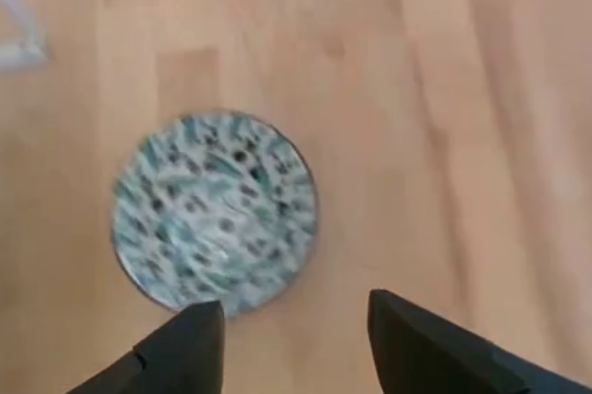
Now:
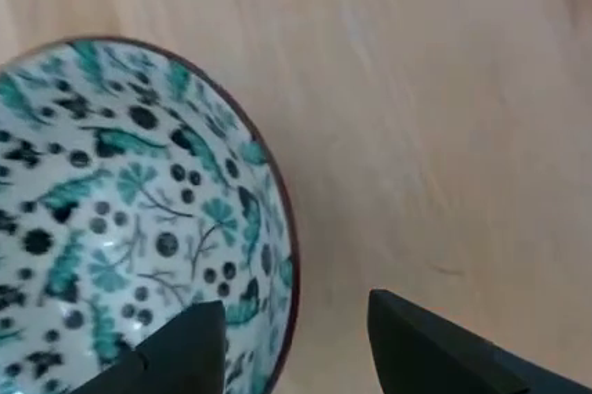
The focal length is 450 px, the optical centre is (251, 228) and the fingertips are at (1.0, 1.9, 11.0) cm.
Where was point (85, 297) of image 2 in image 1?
[172, 242]
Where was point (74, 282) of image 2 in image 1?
[168, 233]
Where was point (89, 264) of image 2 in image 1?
[178, 227]
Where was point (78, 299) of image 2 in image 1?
[169, 242]
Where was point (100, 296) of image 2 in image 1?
[180, 244]
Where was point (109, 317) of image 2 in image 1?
[184, 257]
